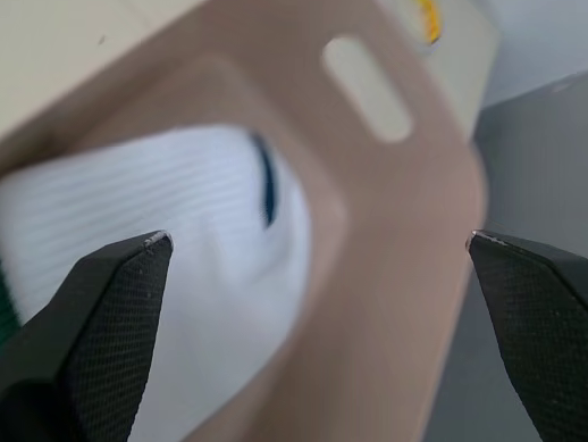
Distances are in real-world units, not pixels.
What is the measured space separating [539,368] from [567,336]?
0.011 meters

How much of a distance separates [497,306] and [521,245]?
1.6 centimetres

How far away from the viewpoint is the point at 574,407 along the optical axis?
0.070 meters

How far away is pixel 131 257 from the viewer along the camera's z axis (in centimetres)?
7.7

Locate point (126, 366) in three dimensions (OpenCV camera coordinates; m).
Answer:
(-0.028, 0.024, 0.075)

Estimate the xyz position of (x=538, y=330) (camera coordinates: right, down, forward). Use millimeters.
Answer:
(42, 19, 79)

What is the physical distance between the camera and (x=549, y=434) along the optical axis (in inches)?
3.00

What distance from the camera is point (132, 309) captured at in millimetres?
78

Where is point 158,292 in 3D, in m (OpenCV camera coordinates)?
(-0.029, 0.015, 0.094)

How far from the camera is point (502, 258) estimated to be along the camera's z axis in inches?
3.51

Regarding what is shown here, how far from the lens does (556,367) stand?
0.074 m

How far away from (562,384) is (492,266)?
0.089 feet

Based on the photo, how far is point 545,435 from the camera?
0.253 feet

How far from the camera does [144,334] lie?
0.273ft

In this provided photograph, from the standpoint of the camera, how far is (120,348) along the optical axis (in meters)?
0.073
